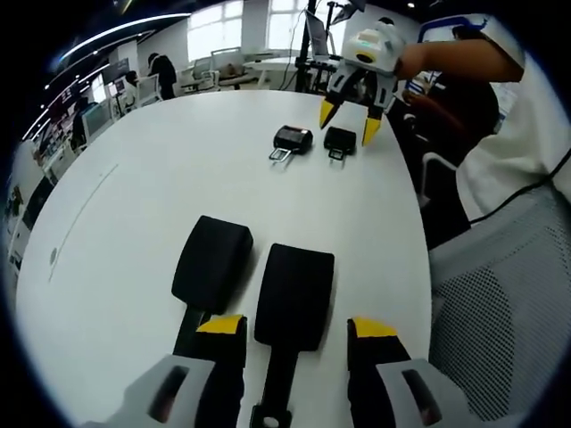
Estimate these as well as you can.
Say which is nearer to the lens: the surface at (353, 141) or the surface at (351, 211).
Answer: The surface at (351, 211)
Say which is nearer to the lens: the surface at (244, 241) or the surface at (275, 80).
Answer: The surface at (244, 241)
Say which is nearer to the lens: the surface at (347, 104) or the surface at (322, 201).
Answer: The surface at (322, 201)
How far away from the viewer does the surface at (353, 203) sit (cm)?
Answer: 20.8 centimeters
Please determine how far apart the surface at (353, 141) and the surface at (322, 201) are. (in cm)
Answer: 13.6 centimeters
